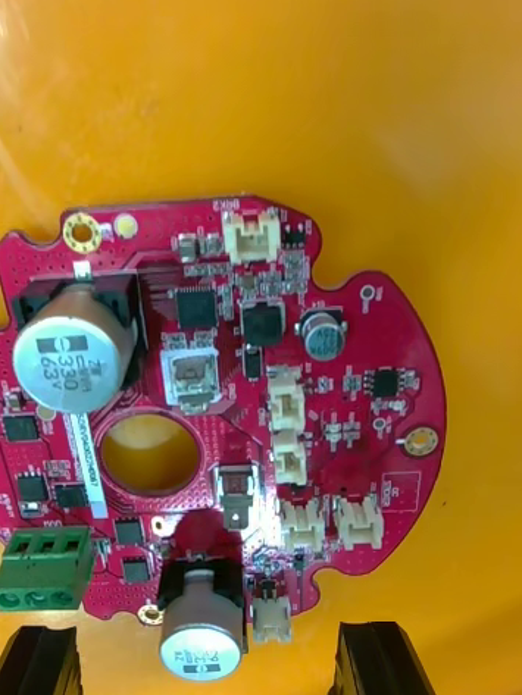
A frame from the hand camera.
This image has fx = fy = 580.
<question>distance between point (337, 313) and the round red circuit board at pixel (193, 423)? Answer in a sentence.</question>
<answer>Measured point to point, point (337, 313) and the round red circuit board at pixel (193, 423) are 3.2 cm apart.</answer>
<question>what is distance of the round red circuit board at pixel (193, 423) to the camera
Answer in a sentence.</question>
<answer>Along the camera's viewing axis, the round red circuit board at pixel (193, 423) is 10.5 cm out.</answer>
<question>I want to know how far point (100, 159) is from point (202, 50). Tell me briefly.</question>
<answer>distance from point (100, 159) to point (202, 50) is roughly 2.3 cm</answer>
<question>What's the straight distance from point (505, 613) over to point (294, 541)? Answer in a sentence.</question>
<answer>The actual distance between point (505, 613) and point (294, 541) is close to 8.3 cm.</answer>
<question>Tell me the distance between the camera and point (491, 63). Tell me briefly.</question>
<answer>Point (491, 63) is at a depth of 9.9 cm.</answer>
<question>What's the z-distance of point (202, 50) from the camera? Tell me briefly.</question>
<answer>Looking through the camera, point (202, 50) is about 8.9 cm away.</answer>
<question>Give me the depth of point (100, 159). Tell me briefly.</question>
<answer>The scene depth at point (100, 159) is 9.2 cm.</answer>
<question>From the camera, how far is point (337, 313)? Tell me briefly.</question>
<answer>The range from the camera to point (337, 313) is 10.0 cm.</answer>
